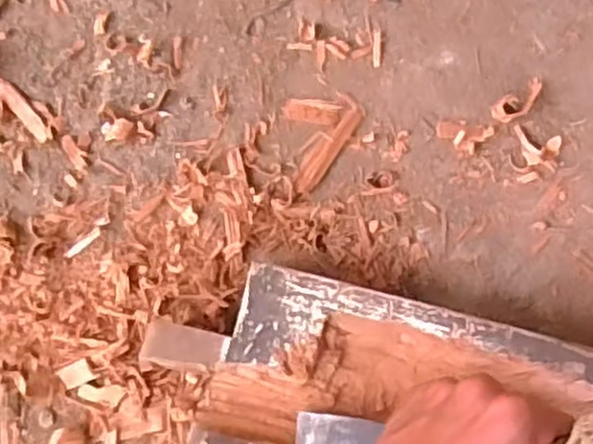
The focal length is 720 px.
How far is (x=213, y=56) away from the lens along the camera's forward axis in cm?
54.3

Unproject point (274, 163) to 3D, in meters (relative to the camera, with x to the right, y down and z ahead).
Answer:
(-0.016, -0.044, 0.539)

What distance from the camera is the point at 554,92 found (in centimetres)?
55.8

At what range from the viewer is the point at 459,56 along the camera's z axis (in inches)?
22.02

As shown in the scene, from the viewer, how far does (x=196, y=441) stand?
0.455 meters

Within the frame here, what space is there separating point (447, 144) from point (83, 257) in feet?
0.916

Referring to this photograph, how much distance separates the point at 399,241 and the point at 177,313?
17.0cm

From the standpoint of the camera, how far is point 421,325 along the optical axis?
47.1cm

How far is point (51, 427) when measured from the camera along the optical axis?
1.650 ft

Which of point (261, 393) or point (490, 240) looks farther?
point (490, 240)

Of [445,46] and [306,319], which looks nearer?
[306,319]

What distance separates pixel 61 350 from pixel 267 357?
5.95 inches

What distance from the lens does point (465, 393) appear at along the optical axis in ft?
1.185

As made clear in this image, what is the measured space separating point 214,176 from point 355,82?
0.129m

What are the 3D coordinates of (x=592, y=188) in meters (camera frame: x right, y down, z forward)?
(0.224, -0.026, 0.545)

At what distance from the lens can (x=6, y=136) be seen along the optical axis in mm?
525

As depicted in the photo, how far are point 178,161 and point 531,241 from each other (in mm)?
269

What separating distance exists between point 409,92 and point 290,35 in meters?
0.100

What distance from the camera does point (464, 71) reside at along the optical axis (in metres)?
0.558

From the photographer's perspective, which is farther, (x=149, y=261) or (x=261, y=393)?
(x=149, y=261)

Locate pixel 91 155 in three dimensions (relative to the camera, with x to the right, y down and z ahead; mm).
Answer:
(-149, -48, 528)
